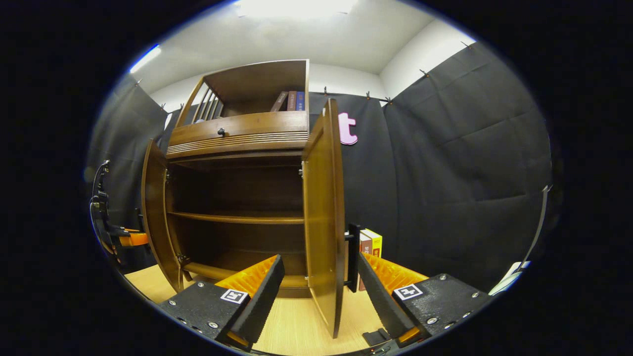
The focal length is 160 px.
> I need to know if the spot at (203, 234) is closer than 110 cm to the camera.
Yes
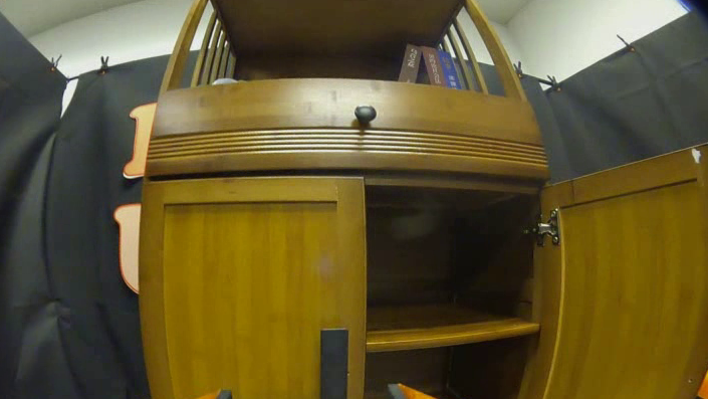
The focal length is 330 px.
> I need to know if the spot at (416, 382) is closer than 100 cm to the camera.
Yes
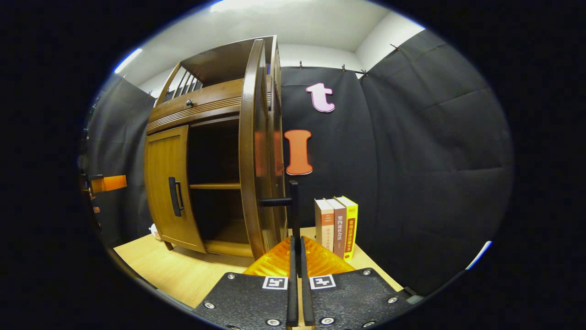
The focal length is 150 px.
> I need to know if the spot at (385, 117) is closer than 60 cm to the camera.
No
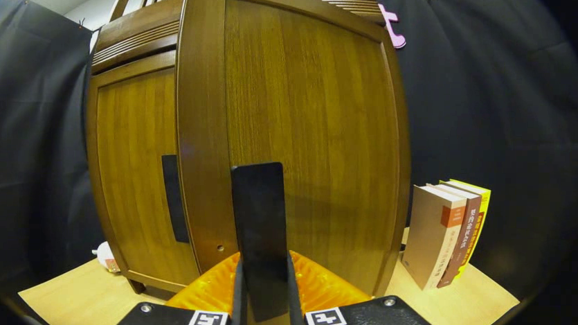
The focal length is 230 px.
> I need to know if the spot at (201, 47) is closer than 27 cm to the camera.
Yes
